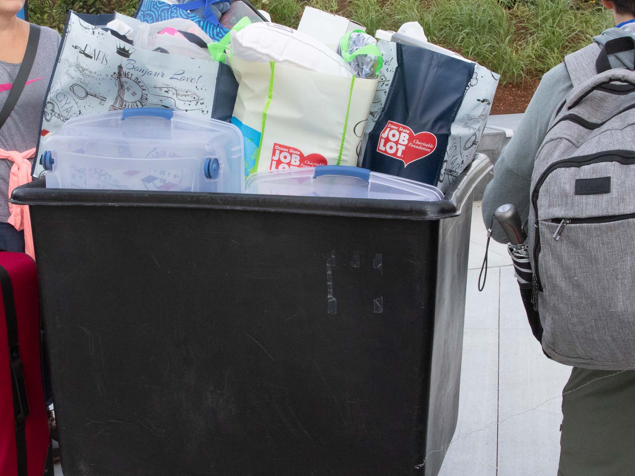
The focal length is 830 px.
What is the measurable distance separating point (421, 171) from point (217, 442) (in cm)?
86

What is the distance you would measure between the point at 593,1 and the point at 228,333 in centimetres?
732

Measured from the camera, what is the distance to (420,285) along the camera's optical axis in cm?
185

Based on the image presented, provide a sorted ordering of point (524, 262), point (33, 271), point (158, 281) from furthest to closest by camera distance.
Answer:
point (33, 271) > point (158, 281) > point (524, 262)

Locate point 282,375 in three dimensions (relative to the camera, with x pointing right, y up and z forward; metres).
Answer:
(-0.08, -0.33, 2.00)

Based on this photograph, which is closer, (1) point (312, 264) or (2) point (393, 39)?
(1) point (312, 264)

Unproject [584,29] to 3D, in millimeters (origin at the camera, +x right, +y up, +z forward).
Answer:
(2406, 1879, 7504)

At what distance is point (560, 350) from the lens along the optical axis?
159 cm

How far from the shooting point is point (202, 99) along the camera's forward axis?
2174 mm

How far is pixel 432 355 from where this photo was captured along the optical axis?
1931mm

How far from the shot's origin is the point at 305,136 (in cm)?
210

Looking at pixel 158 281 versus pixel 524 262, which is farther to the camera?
pixel 158 281

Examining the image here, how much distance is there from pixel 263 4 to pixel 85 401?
234 inches

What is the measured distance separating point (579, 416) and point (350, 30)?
1231 millimetres

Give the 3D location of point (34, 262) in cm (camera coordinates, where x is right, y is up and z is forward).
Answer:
(-84, -7, 241)

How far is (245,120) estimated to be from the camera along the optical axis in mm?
2144

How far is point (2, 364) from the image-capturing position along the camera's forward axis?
2.29 m

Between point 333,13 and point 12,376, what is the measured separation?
5.84m

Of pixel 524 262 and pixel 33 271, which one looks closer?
pixel 524 262

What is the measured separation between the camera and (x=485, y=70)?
2.11 metres

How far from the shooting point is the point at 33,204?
200cm

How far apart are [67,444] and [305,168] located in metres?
0.97

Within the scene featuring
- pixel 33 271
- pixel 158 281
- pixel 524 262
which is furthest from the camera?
pixel 33 271
